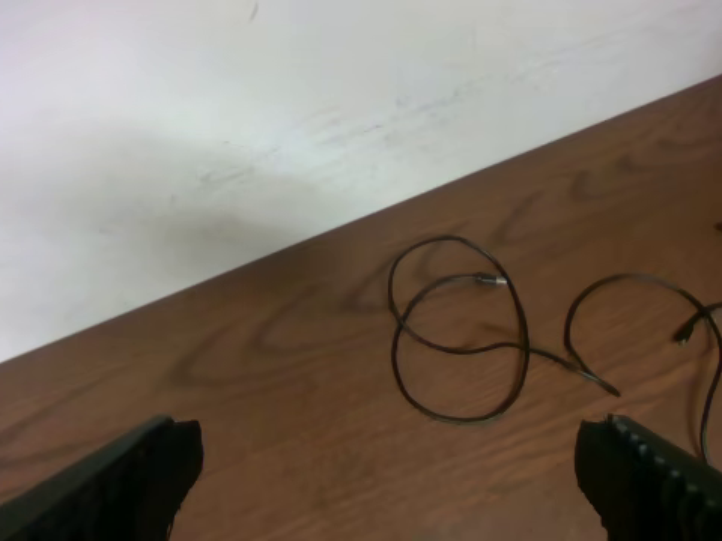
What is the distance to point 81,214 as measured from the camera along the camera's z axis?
44.0cm

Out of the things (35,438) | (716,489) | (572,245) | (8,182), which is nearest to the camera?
(716,489)

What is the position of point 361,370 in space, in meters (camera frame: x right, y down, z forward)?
(0.002, 0.107, 0.523)

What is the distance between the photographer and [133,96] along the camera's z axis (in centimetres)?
37.5

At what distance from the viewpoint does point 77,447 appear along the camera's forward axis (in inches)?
19.65

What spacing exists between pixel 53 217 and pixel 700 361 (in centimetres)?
64.9

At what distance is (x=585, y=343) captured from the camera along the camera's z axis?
0.522 m

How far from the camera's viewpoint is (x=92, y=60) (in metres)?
0.342

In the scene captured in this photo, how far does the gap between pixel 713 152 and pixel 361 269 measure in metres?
0.525

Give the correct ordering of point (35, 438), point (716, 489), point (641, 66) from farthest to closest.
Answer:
point (641, 66) > point (35, 438) > point (716, 489)

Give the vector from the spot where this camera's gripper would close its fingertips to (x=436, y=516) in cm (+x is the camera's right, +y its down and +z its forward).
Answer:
(6.6, 19.4, 35.1)

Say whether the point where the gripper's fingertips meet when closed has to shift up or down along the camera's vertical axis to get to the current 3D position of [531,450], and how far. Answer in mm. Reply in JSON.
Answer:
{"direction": "down", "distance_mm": 143}

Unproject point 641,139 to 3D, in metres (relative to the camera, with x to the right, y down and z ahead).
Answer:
(0.401, -0.188, 0.671)

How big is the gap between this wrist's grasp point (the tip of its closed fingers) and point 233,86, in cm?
37.4

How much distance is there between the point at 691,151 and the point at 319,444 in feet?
2.073

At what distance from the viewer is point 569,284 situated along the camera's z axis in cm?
56.0

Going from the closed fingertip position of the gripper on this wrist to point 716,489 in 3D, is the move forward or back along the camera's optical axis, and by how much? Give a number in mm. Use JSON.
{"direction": "back", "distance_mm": 34}

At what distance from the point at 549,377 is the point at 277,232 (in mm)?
343

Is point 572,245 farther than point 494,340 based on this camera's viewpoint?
Yes

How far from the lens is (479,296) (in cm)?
55.9

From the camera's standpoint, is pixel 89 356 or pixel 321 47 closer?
pixel 321 47

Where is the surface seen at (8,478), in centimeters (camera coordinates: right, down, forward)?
(-33.9, 20.1, 48.8)

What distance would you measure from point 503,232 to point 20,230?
497 mm

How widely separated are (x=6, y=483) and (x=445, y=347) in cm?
45.1

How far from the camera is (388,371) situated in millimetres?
520

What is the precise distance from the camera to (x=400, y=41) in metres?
0.435

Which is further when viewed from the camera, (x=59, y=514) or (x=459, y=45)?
(x=459, y=45)
